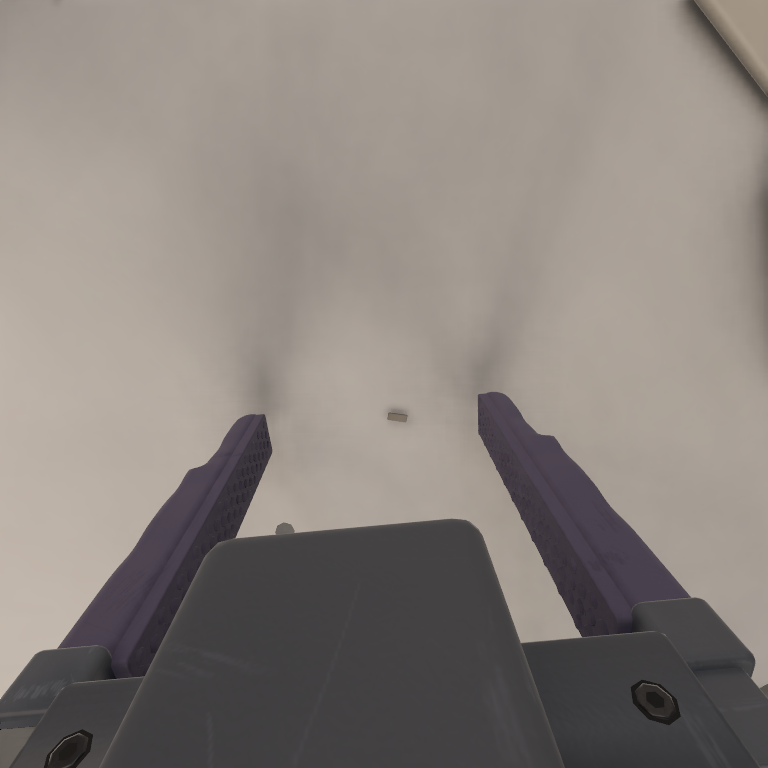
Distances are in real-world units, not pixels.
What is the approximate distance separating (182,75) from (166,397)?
0.375 ft

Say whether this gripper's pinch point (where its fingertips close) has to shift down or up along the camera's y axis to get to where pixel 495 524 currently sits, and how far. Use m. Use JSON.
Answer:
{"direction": "down", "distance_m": 0.051}

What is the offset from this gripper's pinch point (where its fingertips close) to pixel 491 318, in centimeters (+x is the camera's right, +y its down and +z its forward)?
(4.6, -4.1, 0.2)

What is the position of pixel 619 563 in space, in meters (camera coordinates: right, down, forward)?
(0.044, 0.033, 0.080)

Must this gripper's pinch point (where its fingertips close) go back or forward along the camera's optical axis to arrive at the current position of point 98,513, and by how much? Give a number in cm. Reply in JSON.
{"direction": "forward", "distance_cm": 2.9}

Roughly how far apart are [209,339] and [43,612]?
0.173 metres

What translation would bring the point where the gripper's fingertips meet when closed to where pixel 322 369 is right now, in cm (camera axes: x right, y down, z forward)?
(-2.1, -2.1, 0.7)

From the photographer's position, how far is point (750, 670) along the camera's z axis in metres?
0.062

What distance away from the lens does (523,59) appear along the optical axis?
0.459 feet

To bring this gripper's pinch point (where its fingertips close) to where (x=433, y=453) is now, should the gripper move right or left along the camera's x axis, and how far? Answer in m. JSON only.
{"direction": "right", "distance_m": 0.026}

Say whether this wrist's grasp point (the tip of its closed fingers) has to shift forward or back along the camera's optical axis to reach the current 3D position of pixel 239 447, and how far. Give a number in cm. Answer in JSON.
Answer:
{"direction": "back", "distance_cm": 2.8}

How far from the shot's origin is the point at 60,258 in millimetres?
157

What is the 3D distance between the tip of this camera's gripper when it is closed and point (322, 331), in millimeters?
41

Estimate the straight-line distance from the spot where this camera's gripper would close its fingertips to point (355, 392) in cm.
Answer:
1.8

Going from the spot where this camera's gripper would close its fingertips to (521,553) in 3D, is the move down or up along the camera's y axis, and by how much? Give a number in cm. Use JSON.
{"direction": "down", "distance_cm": 6.8}

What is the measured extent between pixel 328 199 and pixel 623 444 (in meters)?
0.161

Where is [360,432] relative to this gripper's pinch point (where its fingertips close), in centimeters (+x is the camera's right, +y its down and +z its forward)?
(-0.6, 0.6, 1.8)

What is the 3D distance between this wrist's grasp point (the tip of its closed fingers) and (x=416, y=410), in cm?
2.4

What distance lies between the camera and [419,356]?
0.572 ft

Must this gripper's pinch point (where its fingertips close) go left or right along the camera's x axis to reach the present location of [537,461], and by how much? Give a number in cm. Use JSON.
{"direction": "right", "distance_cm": 4.5}
